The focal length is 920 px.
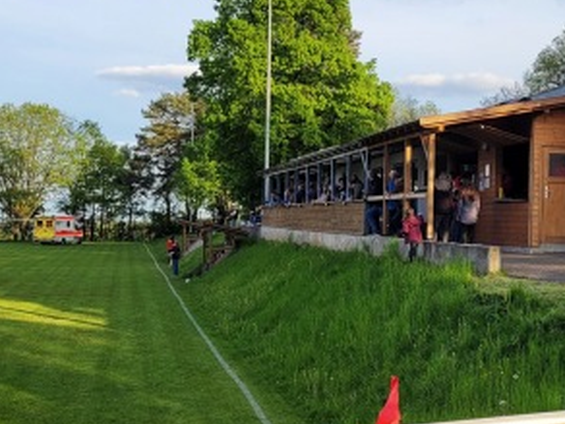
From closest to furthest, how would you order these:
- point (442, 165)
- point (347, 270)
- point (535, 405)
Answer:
point (535, 405) < point (347, 270) < point (442, 165)

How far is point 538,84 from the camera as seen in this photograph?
58997 millimetres

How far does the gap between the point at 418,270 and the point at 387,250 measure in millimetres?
2657

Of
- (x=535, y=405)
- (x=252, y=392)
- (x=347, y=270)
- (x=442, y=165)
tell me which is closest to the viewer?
(x=535, y=405)

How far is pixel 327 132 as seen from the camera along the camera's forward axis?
42820 millimetres

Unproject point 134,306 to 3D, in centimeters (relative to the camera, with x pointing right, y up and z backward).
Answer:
(-367, -235, -2337)

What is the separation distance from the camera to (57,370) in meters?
13.5

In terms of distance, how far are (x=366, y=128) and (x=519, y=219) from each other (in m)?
23.5

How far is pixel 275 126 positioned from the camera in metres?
41.4

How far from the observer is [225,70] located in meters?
42.3

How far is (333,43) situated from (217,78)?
19.1 ft

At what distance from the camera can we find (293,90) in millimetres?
41481

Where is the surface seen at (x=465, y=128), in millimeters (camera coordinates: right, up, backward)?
(3851, 1753, -19203)

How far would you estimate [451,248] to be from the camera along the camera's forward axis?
13719 millimetres

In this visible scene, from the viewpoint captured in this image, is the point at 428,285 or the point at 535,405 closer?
the point at 535,405

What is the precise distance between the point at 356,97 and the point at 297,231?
55.2ft

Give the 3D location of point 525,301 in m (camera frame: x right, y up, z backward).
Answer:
(2.70, -0.99, -10.12)

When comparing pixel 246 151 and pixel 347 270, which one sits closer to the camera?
pixel 347 270

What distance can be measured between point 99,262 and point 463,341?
1447 inches

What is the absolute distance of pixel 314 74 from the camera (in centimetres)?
4246

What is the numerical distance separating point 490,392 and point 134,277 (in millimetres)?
26815

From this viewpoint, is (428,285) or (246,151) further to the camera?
(246,151)

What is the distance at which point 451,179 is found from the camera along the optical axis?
68.9 ft
